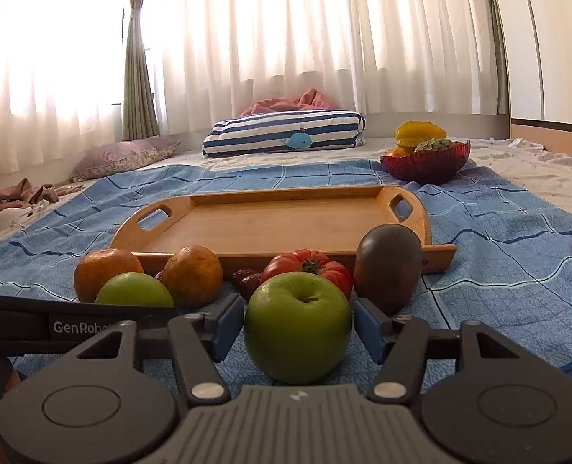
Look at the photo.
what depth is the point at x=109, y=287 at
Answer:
around 0.19 metres
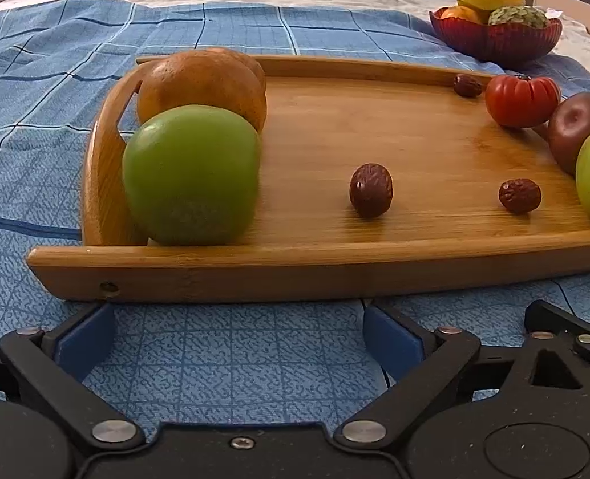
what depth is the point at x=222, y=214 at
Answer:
around 0.16 metres
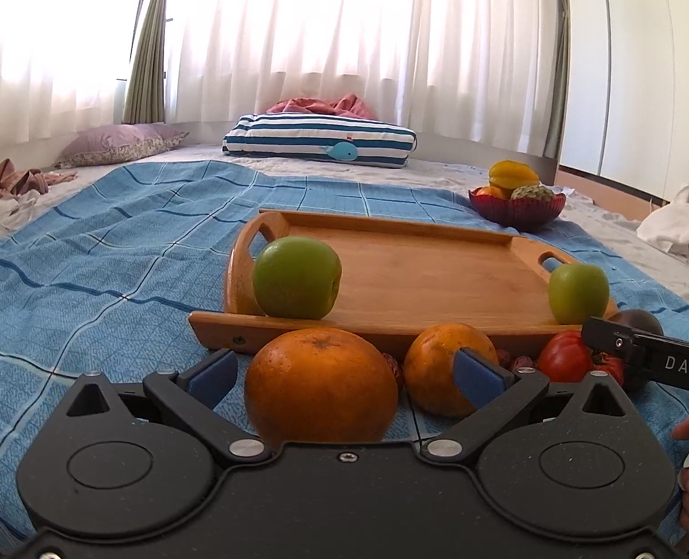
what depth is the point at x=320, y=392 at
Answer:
around 0.12 metres
